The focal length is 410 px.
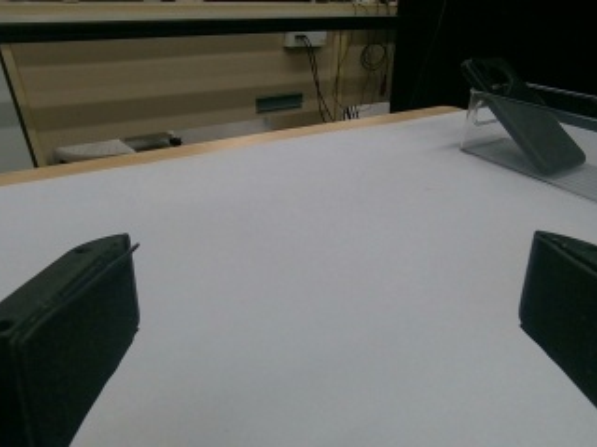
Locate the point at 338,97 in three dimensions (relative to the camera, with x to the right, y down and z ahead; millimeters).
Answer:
(175, -555, 1790)

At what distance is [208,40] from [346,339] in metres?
1.419

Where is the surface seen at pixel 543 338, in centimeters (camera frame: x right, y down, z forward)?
(5.4, 2.5, 9.0)

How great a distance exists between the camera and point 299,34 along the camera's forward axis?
1.540m

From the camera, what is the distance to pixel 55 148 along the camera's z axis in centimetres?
132.5

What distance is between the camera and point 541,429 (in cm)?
18.3

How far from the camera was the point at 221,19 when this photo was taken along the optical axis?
109.1cm

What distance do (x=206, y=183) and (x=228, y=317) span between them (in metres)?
0.197

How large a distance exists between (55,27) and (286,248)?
3.092 feet

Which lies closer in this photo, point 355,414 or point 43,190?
point 355,414

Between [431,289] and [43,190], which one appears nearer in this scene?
[431,289]

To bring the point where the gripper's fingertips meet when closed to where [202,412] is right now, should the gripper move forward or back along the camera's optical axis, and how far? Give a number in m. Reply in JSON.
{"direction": "forward", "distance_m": 0.071}

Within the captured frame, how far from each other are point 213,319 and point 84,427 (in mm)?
84

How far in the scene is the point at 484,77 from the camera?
471 mm

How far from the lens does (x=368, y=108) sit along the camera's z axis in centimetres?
187.4

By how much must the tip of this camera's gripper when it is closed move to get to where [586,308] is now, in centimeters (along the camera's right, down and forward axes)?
(4.9, 0.9, -3.5)

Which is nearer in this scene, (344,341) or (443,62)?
(344,341)

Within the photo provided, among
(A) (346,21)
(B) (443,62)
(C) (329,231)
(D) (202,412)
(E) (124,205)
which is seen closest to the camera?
(D) (202,412)

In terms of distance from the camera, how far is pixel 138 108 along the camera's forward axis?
1.401 m

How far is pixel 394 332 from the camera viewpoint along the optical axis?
0.764ft

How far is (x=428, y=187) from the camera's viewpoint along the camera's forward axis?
1.331 feet

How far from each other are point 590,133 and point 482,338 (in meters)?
0.266

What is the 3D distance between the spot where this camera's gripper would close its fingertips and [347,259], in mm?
184

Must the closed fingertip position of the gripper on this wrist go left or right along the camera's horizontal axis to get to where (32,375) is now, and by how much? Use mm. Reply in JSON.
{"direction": "left", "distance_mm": 45}

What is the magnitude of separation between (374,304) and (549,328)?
168mm

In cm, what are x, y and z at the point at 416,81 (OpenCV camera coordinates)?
(43.7, -52.8, 150.9)

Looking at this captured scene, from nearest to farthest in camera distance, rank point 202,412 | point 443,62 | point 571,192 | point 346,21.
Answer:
1. point 202,412
2. point 571,192
3. point 346,21
4. point 443,62
